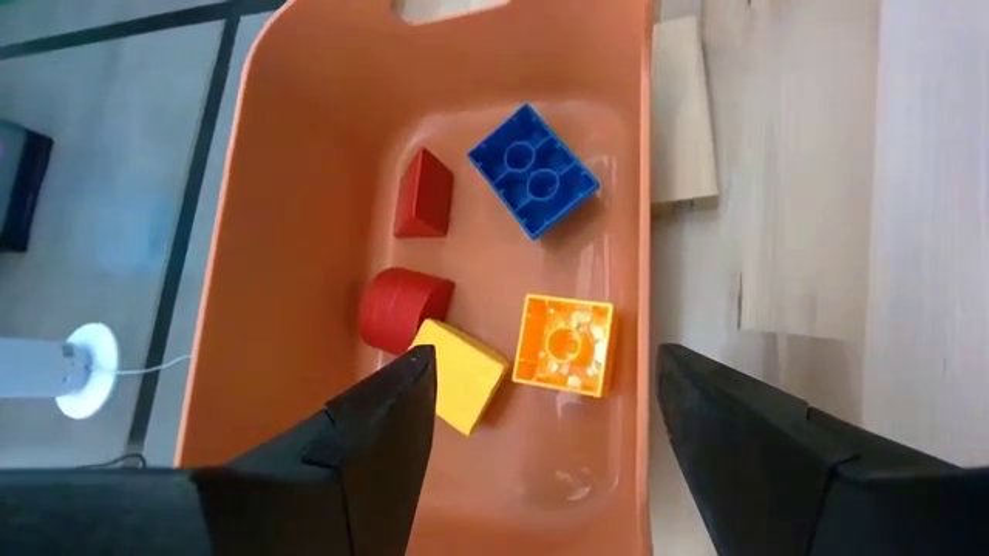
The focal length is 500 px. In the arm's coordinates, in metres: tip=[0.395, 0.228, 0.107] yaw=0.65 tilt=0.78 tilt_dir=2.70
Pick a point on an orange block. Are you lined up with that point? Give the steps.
Orange block: pixel (564, 343)
Where the gripper would land, going straight down: (626, 402)
Gap right in the image ≈ -0.015 m
Gap up in the image ≈ 0.019 m
Image right, in the arm's axes = (cos(yaw), sin(yaw)) = (cos(0.65), sin(0.65)) = (0.796, 0.605)
Image up, in the arm's axes = (-sin(yaw), cos(yaw)) = (-0.605, 0.796)
Move = gap right · image right + gap up · image up = -0.015 · (0.796, 0.605) + 0.019 · (-0.605, 0.796) = (-0.023, 0.006) m
Target = tip + move = (0.395, 0.228) + (-0.023, 0.006) = (0.372, 0.234) m
Length of the move = √((-0.023)² + 0.006²) = 0.024 m
Lined up (within 0.02 m)? 0.024 ≥ 0.02, so no
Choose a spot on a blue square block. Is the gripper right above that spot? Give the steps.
Blue square block: pixel (532, 170)
Where the gripper would land, going straight down: (626, 402)
Gap right in the image ≈ -0.023 m
Gap up in the image ≈ 0.087 m
Image right, in the arm's axes = (cos(yaw), sin(yaw)) = (cos(0.65), sin(0.65)) = (0.796, 0.605)
Image up, in the arm's axes = (-sin(yaw), cos(yaw)) = (-0.605, 0.796)
Move = gap right · image right + gap up · image up = -0.023 · (0.796, 0.605) + 0.087 · (-0.605, 0.796) = (-0.071, 0.055) m
Target = tip + move = (0.395, 0.228) + (-0.071, 0.055) = (0.324, 0.283) m
Length of the move = √((-0.071)² + 0.055²) = 0.090 m
Lined up (within 0.02 m)? 0.090 ≥ 0.02, so no
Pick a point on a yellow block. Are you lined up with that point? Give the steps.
Yellow block: pixel (461, 372)
Where the gripper would land, going straight down: (626, 402)
Gap right in the image ≈ -0.055 m
Gap up in the image ≈ 0.010 m
Image right, in the arm's axes = (cos(yaw), sin(yaw)) = (cos(0.65), sin(0.65)) = (0.796, 0.605)
Image up, in the arm's axes = (-sin(yaw), cos(yaw)) = (-0.605, 0.796)
Move = gap right · image right + gap up · image up = -0.055 · (0.796, 0.605) + 0.010 · (-0.605, 0.796) = (-0.050, -0.025) m
Target = tip + move = (0.395, 0.228) + (-0.050, -0.025) = (0.345, 0.203) m
Length of the move = √((-0.050)² + (-0.025)²) = 0.056 m
Lined up (within 0.02 m)? 0.056 ≥ 0.02, so no
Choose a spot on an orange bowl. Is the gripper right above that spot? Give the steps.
Orange bowl: pixel (294, 184)
Where the gripper would land, going straight down: (626, 402)
Gap right in the image ≈ -0.110 m
Gap up in the image ≈ 0.084 m
Image right, in the arm's axes = (cos(yaw), sin(yaw)) = (cos(0.65), sin(0.65)) = (0.796, 0.605)
Image up, in the arm's axes = (-sin(yaw), cos(yaw)) = (-0.605, 0.796)
Move = gap right · image right + gap up · image up = -0.110 · (0.796, 0.605) + 0.084 · (-0.605, 0.796) = (-0.138, 0.000) m
Target = tip + move = (0.395, 0.228) + (-0.138, 0.000) = (0.257, 0.228) m
Length of the move = √((-0.138)² + 0.000²) = 0.138 m
Lined up (within 0.02 m)? 0.138 ≥ 0.02, so no
